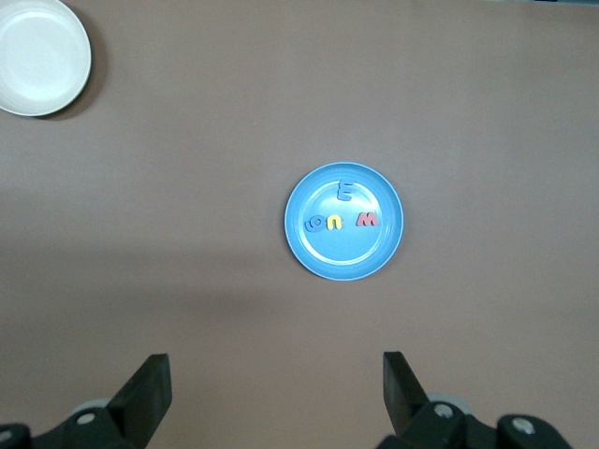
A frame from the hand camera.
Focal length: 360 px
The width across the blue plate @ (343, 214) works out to 19.7cm.
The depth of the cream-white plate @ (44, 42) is 59.9cm.
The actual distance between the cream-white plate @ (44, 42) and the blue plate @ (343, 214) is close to 57.8cm.
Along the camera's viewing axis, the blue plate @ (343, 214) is 62.0cm out.
